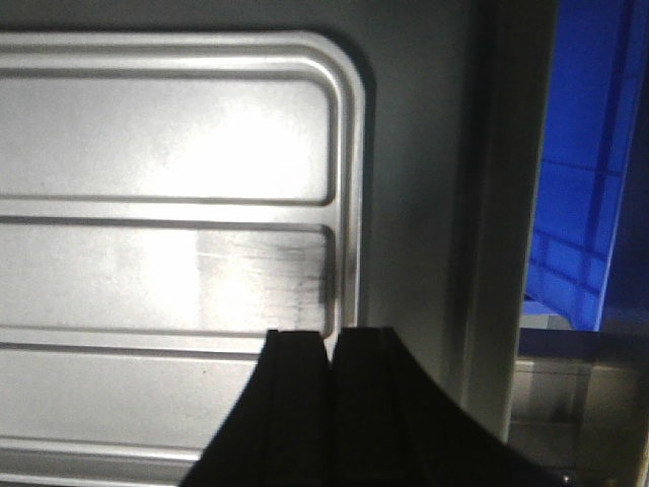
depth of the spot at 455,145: 6.2 in
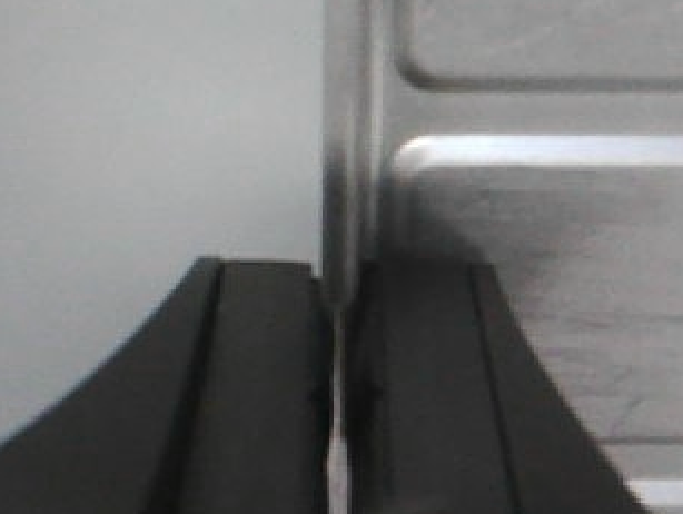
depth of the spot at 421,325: 4.1 in
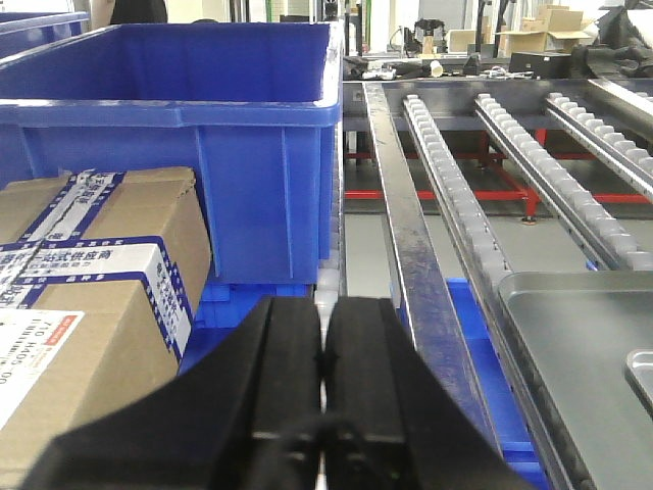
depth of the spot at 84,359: 10.2 in
